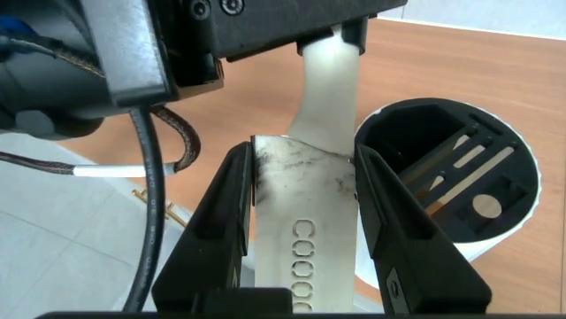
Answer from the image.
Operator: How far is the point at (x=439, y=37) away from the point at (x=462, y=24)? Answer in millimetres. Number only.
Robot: 51
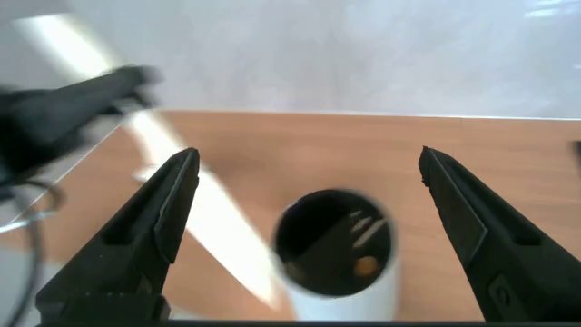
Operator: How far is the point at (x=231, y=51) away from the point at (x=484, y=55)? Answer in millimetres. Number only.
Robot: 606
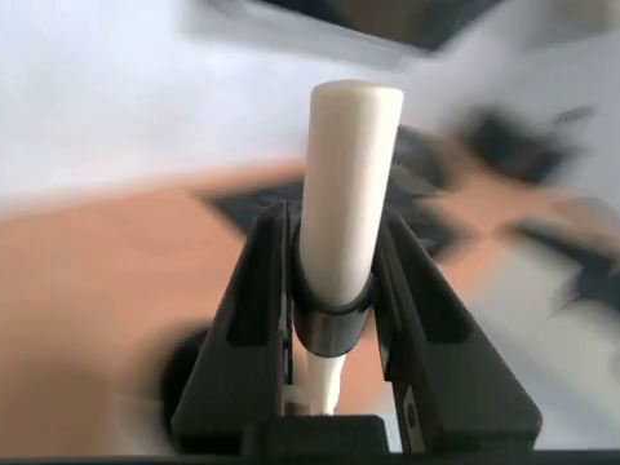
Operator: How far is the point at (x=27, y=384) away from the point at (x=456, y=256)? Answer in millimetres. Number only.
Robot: 883
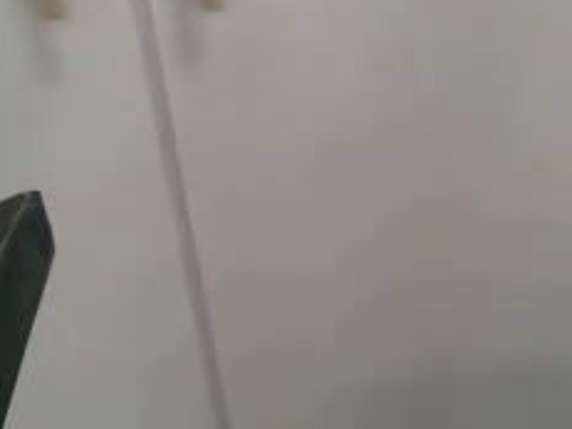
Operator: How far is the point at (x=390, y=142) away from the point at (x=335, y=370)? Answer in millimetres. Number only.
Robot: 227
